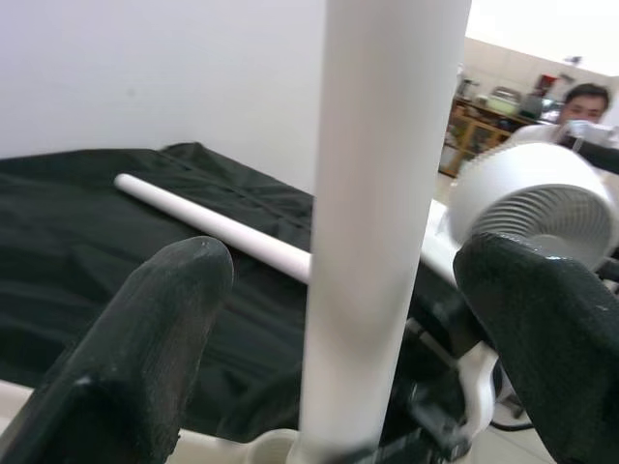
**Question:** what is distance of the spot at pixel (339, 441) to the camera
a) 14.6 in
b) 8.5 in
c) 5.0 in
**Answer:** c

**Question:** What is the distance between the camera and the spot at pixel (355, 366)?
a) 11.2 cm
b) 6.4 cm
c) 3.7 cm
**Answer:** a

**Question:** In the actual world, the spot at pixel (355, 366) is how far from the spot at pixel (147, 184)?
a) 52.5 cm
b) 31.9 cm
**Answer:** a

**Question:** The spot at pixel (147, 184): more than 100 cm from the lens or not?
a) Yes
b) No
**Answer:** b

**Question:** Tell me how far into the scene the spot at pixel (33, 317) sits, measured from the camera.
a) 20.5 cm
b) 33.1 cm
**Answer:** b

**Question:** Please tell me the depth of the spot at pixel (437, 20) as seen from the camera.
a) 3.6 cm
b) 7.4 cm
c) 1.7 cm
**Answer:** b

